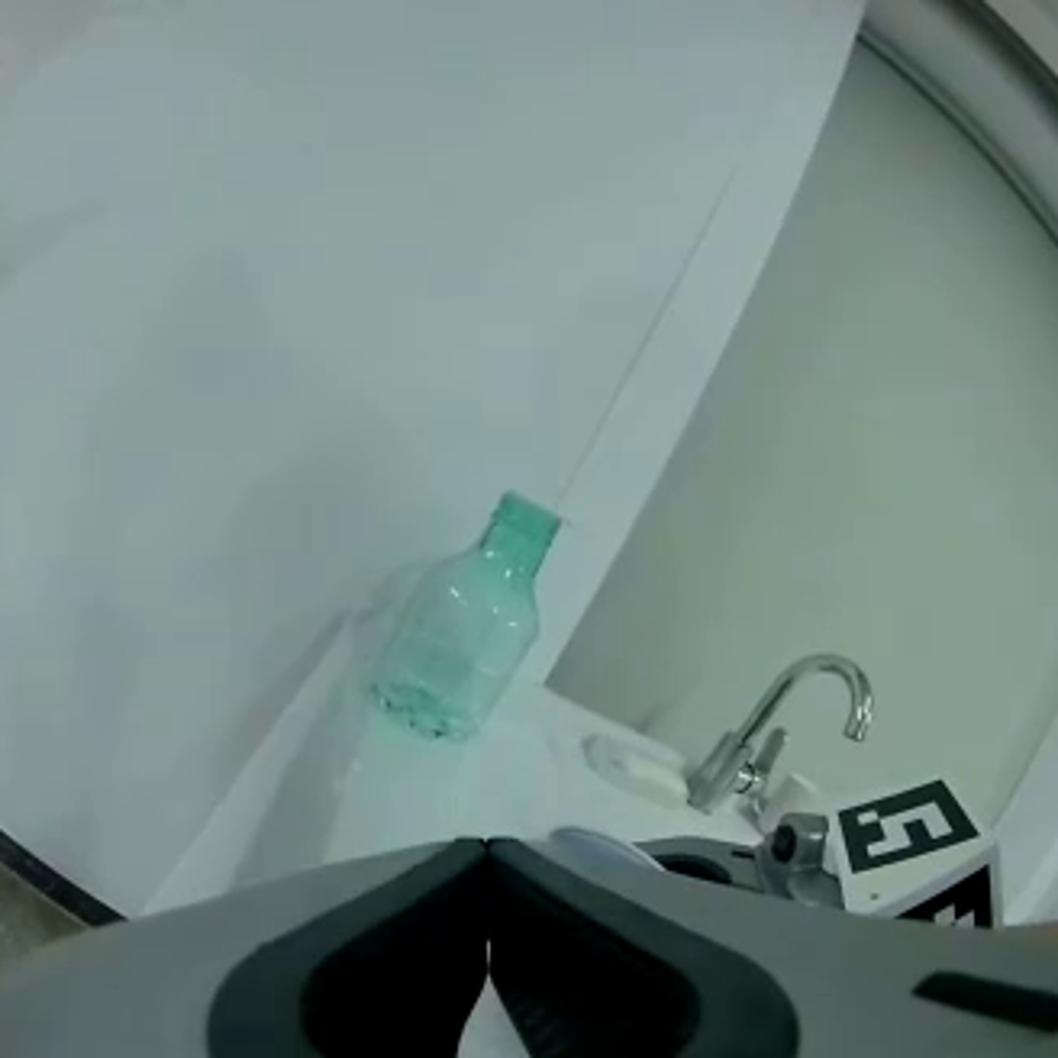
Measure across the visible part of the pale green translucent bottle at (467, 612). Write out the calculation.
Physical span ≈ 11.9 cm
Opposite edges: (420, 584), (528, 649)
Span in the image = √((528 - 420)² + (649 - 584)²) = 126 px
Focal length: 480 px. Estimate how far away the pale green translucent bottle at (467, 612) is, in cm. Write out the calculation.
Depth = focal length · physical span / span in the image = 480 · 11.9 / 126 = 45.3 cm
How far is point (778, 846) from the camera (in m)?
0.19
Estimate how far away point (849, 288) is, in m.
0.68
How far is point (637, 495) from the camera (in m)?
0.58
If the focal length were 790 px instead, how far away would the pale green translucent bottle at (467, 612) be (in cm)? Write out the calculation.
Depth = focal length · physical span / span in the image = 790 · 11.9 / 126 = 74.6 cm
